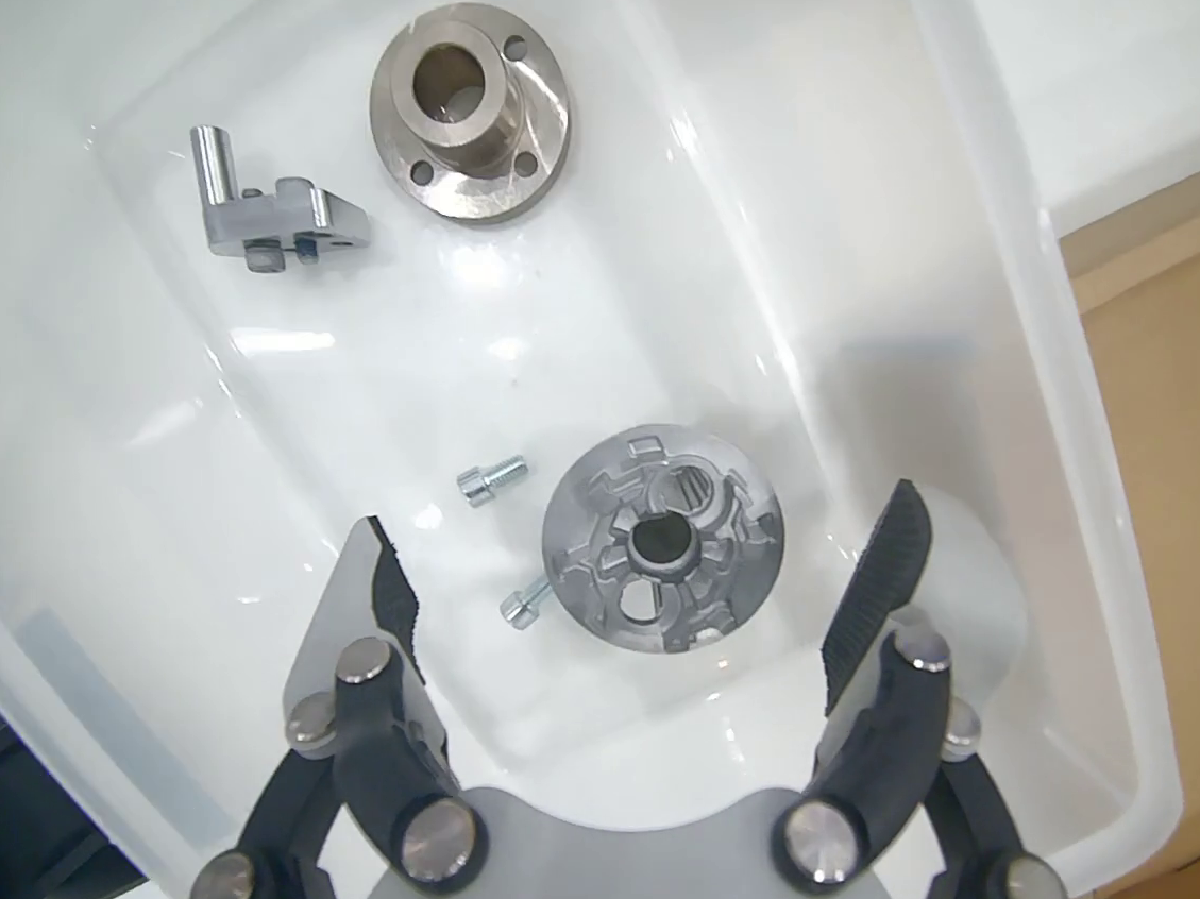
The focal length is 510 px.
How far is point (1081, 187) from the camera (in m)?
0.16
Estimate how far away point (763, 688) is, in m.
0.20
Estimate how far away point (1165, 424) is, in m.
0.17
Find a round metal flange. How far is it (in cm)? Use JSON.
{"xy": [483, 65], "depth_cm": 13.1}
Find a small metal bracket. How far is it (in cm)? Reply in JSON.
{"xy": [303, 221], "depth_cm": 13.5}
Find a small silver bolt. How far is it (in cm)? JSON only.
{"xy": [478, 481], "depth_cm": 17.9}
